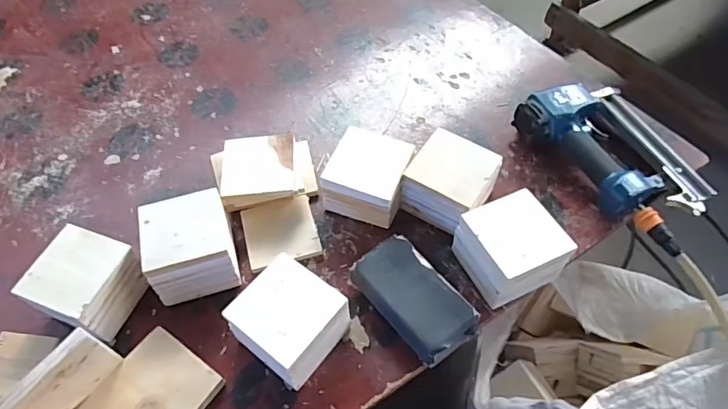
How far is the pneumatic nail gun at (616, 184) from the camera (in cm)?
65.1
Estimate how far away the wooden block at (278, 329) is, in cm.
51.9
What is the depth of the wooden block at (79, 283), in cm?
55.1
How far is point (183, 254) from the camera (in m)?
0.529
